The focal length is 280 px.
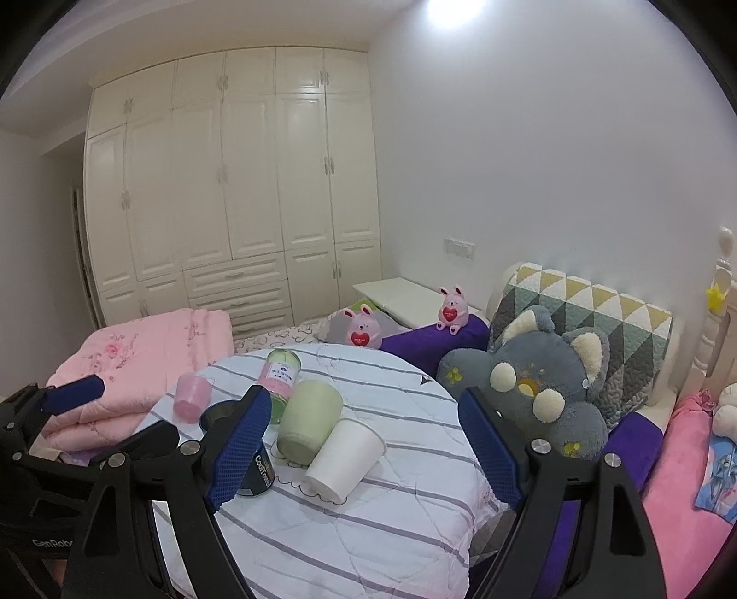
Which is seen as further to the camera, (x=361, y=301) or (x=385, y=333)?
(x=361, y=301)

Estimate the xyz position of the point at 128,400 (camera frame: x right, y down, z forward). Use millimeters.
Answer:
(-793, 285, 686)

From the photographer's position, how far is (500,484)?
0.073 meters

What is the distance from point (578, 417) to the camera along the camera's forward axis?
0.528 meters

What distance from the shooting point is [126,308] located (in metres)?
1.611

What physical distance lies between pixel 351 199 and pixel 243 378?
188.2 centimetres

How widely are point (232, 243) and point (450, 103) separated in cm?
168.2

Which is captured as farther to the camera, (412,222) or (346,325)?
(412,222)

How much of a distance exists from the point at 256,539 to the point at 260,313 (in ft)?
6.556

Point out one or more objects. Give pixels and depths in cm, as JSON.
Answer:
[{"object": "white paper cup", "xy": [346, 461], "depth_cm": 28.2}]

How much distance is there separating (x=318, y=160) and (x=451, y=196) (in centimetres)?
107.7

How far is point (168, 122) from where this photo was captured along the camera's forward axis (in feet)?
4.317

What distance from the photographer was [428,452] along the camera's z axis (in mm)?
341

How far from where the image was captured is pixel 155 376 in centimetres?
82.3

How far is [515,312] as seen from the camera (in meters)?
0.919

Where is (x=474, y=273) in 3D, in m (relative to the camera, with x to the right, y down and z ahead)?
(0.576, -0.221, 1.387)

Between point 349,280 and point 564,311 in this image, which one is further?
point 349,280

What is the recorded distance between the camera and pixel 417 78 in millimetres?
1308
